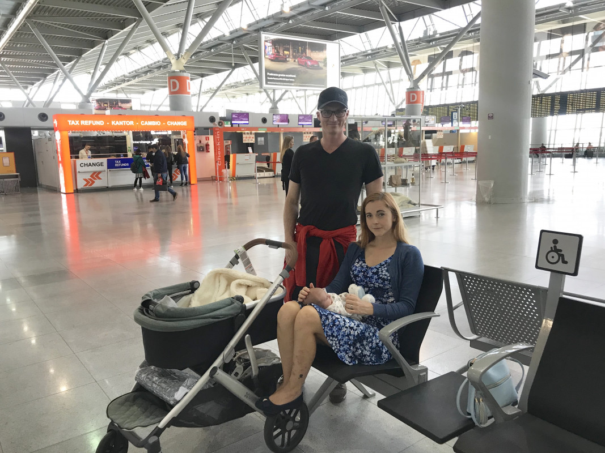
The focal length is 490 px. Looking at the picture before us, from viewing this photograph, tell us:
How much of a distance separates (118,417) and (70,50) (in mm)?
28919

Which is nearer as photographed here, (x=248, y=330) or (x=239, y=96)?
(x=248, y=330)

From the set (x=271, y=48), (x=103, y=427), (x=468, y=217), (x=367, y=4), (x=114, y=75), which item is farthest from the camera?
(x=114, y=75)

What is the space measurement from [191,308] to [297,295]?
0.78 m

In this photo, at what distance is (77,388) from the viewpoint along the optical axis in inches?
119

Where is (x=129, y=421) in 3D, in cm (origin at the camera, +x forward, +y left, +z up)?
(213, 76, -85)

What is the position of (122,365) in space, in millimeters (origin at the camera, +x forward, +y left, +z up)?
(3328, 1228, -951)

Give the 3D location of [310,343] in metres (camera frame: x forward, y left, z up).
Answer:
(2.18, -0.04, -0.52)

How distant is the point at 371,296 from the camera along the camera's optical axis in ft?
7.89

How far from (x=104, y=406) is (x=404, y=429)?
170 centimetres

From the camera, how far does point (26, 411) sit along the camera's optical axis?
9.08 ft

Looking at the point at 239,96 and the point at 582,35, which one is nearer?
the point at 582,35

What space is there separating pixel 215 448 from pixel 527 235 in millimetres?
6291

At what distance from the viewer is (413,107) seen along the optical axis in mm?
25047

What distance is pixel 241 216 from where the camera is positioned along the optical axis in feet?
33.6

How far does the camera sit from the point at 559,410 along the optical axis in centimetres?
172

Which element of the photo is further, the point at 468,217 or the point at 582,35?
the point at 582,35

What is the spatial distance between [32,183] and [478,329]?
75.1 feet

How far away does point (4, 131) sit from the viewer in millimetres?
20547

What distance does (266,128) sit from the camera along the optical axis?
77.8 ft

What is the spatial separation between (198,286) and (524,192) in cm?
1023

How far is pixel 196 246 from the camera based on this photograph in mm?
7293

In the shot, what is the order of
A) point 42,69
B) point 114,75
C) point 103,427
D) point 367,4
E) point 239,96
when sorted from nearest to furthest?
point 103,427 < point 367,4 < point 42,69 < point 114,75 < point 239,96
